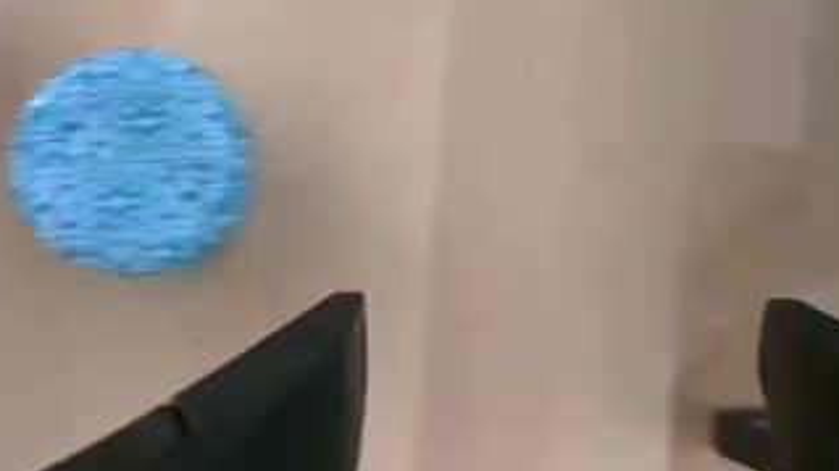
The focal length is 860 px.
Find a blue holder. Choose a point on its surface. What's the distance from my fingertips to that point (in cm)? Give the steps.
Where the fingertips would meet: pixel (577, 342), depth ≈ 10.9 cm
Blue holder: pixel (132, 159), depth ≈ 22.7 cm
Ahead = object depth − fingertip depth = 22.7 − 10.9 = 11.8 cm
Right of the fingertips ≈ -10.7 cm
Down from the fingertips ≈ -2.8 cm
Total distance = √(ahead² + right² + down²) = √(11.8² + (-10.7)² + (-2.8)²) = 16.2 cm
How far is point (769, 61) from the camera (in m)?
0.32
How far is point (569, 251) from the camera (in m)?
0.30
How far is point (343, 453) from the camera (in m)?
0.10
